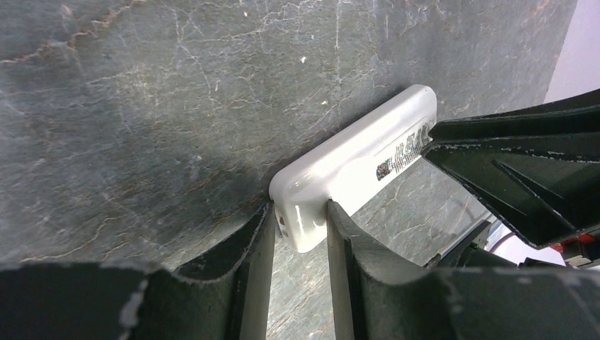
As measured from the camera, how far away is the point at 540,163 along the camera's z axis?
0.151 m

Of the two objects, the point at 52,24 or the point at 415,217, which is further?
the point at 415,217

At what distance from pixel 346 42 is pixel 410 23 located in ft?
0.197

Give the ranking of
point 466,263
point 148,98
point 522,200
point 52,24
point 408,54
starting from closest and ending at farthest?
point 52,24 < point 148,98 < point 522,200 < point 408,54 < point 466,263

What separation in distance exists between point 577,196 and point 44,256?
227mm

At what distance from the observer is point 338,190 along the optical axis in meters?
0.156

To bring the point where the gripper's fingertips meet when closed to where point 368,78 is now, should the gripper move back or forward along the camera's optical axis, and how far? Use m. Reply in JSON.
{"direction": "forward", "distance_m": 0.025}

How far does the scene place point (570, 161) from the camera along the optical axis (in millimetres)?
144

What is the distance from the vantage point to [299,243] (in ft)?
0.502

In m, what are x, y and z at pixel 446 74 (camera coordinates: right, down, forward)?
(0.113, -0.077, 0.241)

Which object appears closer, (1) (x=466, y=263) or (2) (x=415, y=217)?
(2) (x=415, y=217)

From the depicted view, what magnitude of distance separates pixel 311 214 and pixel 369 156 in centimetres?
4.5

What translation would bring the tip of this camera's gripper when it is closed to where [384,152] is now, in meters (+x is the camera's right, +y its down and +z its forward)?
(0.047, -0.029, 0.020)

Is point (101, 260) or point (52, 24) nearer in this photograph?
point (52, 24)

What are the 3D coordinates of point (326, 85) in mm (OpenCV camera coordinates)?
(11, -42, 153)

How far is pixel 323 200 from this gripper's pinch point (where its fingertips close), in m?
0.013

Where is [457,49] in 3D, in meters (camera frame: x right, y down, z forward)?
(0.122, -0.096, 0.242)

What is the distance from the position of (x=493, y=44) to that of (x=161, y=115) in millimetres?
314

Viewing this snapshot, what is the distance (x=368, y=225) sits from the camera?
8.97 inches

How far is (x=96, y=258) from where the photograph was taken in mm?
103

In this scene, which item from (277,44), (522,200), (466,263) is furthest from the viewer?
(466,263)

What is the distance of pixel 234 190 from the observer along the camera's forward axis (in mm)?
134

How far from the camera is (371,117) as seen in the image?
17.3cm

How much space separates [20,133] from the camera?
0.080 m

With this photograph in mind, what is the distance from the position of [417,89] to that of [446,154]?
1.86 inches

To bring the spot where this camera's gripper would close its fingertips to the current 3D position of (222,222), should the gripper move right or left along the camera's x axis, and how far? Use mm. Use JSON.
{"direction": "left", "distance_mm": 34}
